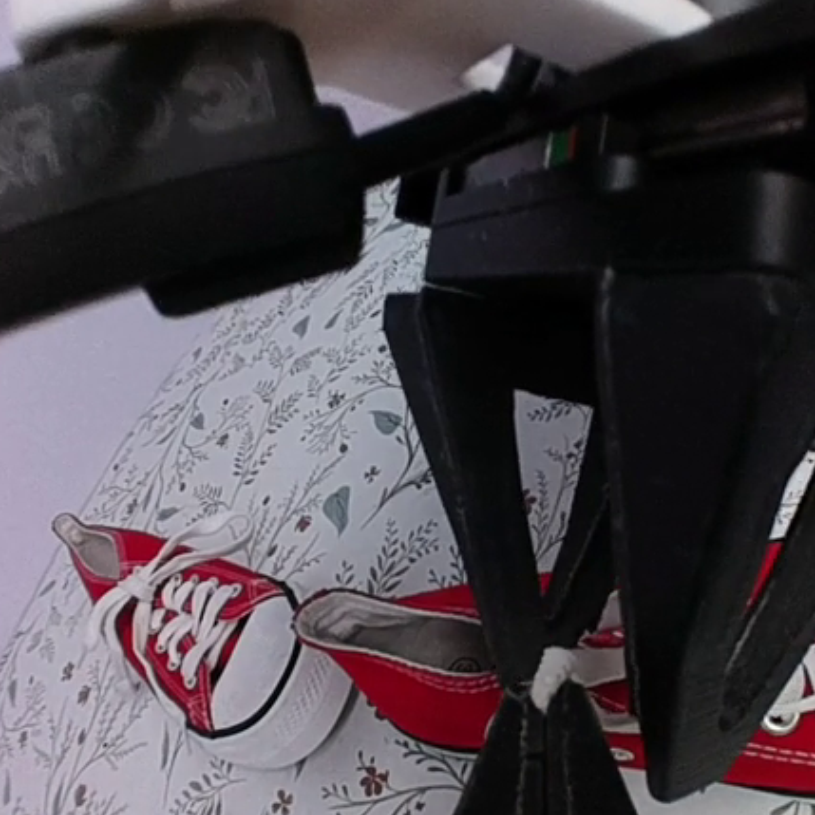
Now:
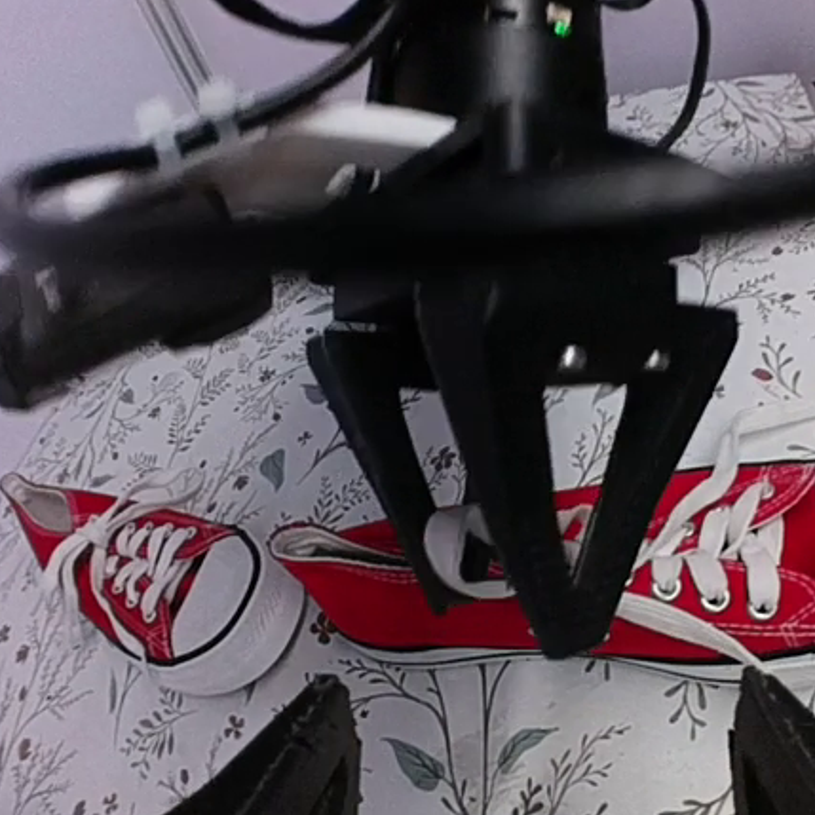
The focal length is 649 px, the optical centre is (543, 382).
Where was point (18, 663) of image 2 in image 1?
[79, 704]
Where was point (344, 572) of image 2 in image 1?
[383, 667]
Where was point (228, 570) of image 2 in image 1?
[269, 640]
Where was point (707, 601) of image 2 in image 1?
out of view
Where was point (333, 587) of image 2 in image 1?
[372, 680]
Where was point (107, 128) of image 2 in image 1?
hidden
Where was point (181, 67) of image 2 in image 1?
hidden
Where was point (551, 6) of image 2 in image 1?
out of view
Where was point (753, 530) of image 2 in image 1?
out of view
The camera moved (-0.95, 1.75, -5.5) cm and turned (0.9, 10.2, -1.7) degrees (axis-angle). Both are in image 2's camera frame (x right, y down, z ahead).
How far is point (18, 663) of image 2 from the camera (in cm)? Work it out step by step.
Match in image 1: (79, 704)
Lens distortion: too large to triangulate
Depth ≈ 30.3 cm
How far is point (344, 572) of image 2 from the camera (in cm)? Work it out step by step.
Match in image 1: (383, 667)
Lens distortion: too large to triangulate
Depth ≈ 22.0 cm
